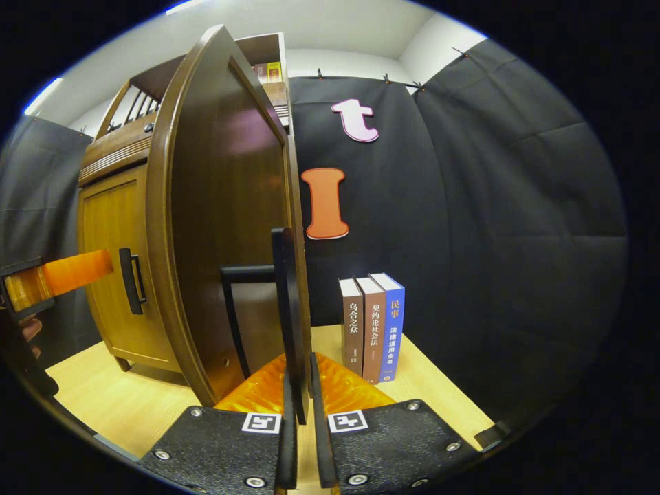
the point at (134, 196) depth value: 30.3 centimeters
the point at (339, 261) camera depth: 88.4 centimeters
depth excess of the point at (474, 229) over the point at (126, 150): 56.3 centimeters
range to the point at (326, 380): 9.7 centimeters
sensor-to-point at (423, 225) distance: 90.3 centimeters
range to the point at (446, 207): 90.7 centimeters
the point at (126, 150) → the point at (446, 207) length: 116.8 centimeters
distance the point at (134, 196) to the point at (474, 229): 118.2 centimeters
